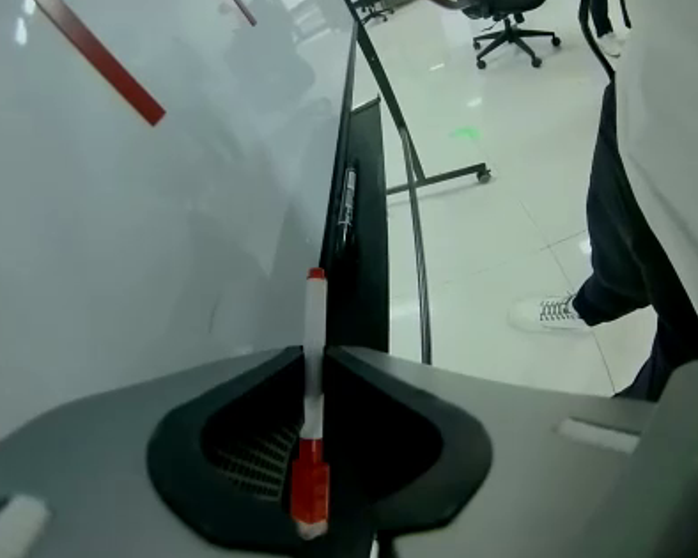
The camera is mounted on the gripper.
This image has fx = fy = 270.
Question: What is the distance between the camera and the spot at pixel [188, 57]? Answer in centimetres. Digits only.
Answer: 8.7

Question: Depth estimate for the spot at pixel [493, 317], please. Answer in centimetres. Digits only.
Answer: 98.1

Question: Please identify which of the spot at pixel [147, 378] and the spot at pixel [243, 277] is nearest the camera.
Answer: spot at pixel [147, 378]

